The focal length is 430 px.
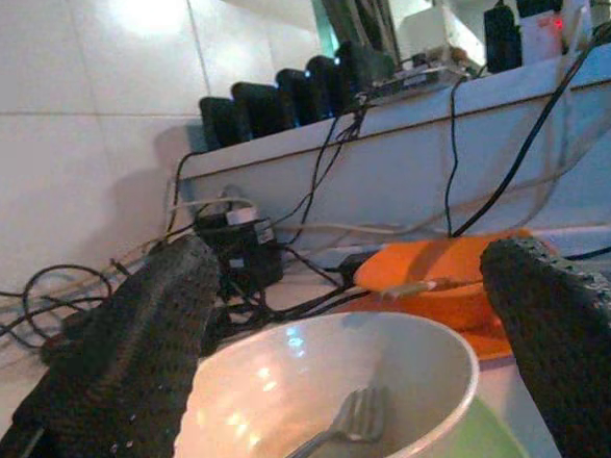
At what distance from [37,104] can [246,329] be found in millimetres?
462

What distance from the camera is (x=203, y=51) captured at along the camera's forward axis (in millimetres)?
890

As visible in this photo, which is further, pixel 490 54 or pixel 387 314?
pixel 490 54

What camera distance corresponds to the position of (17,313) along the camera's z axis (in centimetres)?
55.5

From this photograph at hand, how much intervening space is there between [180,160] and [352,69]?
1.247 ft

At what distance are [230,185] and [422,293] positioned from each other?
19.45 inches

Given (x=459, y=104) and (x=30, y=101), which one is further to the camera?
(x=30, y=101)

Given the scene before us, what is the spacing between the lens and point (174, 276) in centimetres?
8.0

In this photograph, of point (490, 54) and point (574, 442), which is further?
point (490, 54)

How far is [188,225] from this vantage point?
71.2cm

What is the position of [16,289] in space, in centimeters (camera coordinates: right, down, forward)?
(-38.9, 8.2, 56.6)

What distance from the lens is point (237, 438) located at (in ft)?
0.780

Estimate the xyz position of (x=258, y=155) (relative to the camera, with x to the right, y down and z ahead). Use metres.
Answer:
(-0.078, -0.118, 0.685)

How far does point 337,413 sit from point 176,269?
0.216 meters

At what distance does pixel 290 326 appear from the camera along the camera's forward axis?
0.948ft

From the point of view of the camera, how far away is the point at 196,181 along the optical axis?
795 mm

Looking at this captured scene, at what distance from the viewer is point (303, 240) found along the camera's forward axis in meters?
0.674

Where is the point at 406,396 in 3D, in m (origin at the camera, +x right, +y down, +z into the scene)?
(0.058, 0.097, 0.237)

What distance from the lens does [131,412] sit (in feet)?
0.205

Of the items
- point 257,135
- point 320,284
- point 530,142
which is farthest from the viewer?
point 257,135

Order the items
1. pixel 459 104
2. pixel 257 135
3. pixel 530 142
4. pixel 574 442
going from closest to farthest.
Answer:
pixel 574 442 < pixel 530 142 < pixel 459 104 < pixel 257 135

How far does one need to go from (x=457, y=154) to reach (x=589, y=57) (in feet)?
0.549

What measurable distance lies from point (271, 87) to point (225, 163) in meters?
0.172
